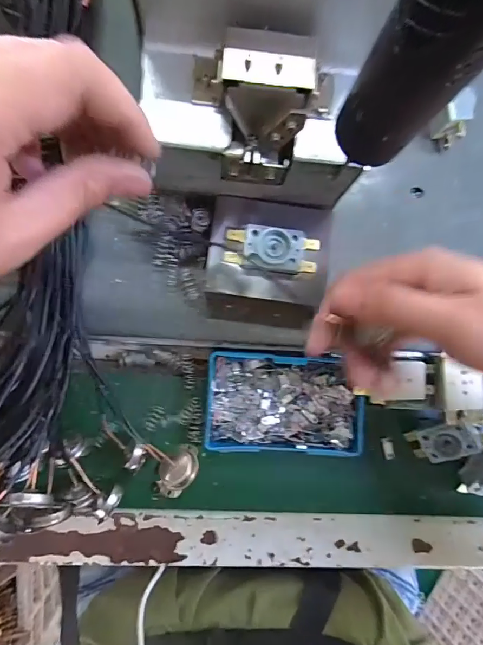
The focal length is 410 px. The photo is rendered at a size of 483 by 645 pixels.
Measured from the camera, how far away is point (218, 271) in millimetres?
271

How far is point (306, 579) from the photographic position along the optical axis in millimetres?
332

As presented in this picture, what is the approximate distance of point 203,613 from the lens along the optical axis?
30.7cm

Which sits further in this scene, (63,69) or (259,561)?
(259,561)

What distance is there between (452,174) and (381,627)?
0.365 meters

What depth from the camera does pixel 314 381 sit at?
31.6cm

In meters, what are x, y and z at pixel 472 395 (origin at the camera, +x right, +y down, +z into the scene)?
(0.163, 0.051, 0.289)

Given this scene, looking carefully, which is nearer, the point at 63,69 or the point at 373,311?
the point at 63,69

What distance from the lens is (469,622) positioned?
0.901 metres

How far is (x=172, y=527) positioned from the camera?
30.9 centimetres

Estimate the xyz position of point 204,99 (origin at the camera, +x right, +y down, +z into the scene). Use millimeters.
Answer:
(-20, -120, 222)

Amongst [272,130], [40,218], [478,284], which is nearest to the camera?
[40,218]

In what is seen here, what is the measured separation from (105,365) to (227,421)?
10.2 cm

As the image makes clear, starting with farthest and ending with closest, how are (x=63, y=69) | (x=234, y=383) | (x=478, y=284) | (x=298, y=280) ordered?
(x=234, y=383), (x=298, y=280), (x=478, y=284), (x=63, y=69)

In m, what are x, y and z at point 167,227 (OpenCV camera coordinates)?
(-0.051, -0.065, 0.283)

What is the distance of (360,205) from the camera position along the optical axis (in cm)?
30.9

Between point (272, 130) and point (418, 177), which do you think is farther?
point (418, 177)

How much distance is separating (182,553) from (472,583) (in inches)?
38.85

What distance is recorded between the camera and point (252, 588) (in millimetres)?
316

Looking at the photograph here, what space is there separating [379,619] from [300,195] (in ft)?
1.125

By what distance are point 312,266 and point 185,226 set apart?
9.0 cm

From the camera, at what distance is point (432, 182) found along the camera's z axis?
0.314 metres

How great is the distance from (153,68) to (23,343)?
0.188 meters
